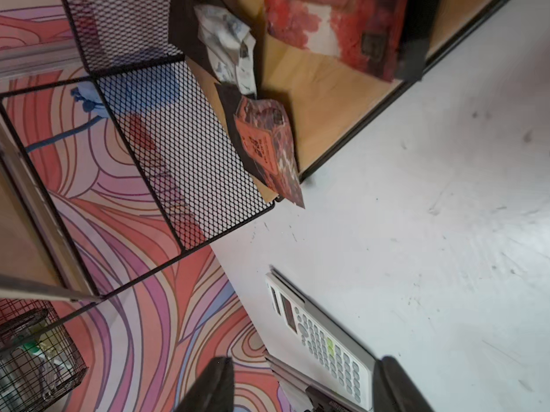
> Find the distance between point (x=549, y=209) and the camera.
(A) 38cm (B) 10cm (C) 74cm (D) 20cm
B
> Which is nearer to the camera, would you say: point (x=547, y=288) or point (x=390, y=410)?
(A) point (x=390, y=410) (B) point (x=547, y=288)
A
> Depth of point (x=232, y=139) from the viewer?
(A) 59cm (B) 125cm (C) 27cm
C
> Which is nearer to us in this shot, point (x=49, y=132) or point (x=512, y=232)?
(A) point (x=49, y=132) (B) point (x=512, y=232)
B
> Camera-to-point (x=132, y=317) range?
(A) 63cm (B) 104cm
A
